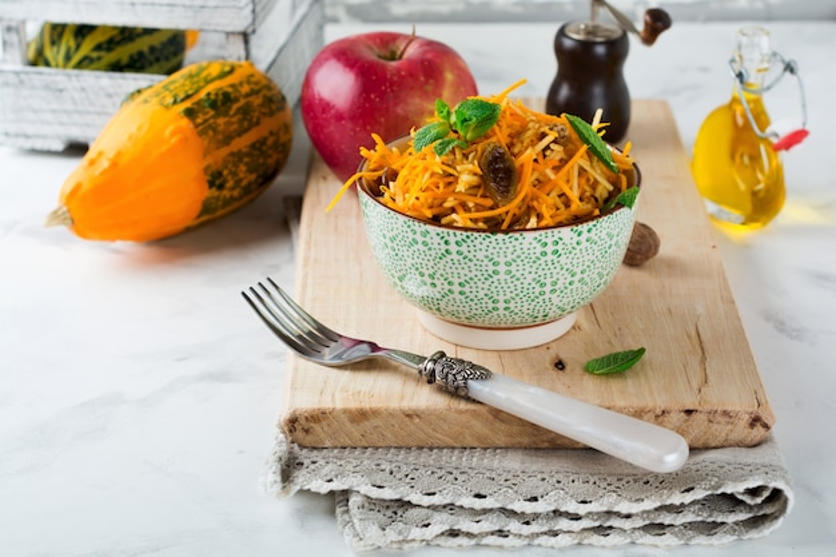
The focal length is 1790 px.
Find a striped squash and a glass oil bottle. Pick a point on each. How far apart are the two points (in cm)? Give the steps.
Striped squash: pixel (180, 154), depth ≈ 91.7 cm
Glass oil bottle: pixel (745, 142), depth ≈ 95.1 cm
Difference in the image plane ≈ 29.5 cm
Depth difference = 95.1 - 91.7 = 3.4 cm
Straight-line distance = sqrt(difference in the image plane^2 + depth difference^2) = sqrt(29.5^2 + 3.4^2) = 29.7 cm
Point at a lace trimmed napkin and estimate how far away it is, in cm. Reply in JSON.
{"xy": [536, 494], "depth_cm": 73.9}
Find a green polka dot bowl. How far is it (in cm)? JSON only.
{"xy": [496, 271], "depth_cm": 76.7}
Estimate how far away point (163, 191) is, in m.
0.916
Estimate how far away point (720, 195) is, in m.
0.960
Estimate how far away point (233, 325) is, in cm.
87.3
